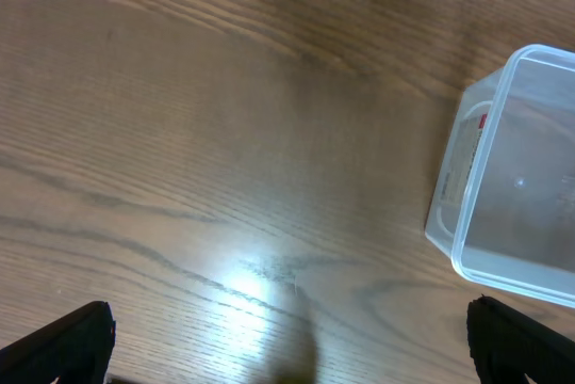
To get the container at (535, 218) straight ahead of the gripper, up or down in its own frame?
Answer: down
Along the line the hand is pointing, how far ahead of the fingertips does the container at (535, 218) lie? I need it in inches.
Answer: about 9.6 in
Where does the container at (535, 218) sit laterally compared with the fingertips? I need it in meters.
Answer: right 0.247 m
